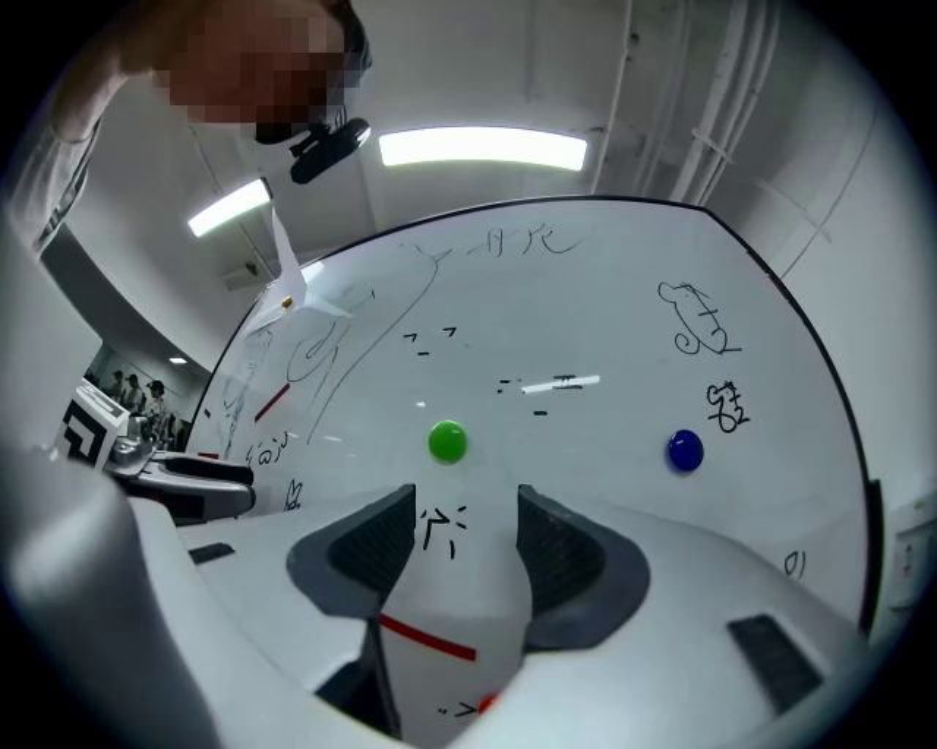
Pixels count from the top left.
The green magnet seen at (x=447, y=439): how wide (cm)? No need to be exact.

3 cm

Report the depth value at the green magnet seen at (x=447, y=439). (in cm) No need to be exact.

16 cm

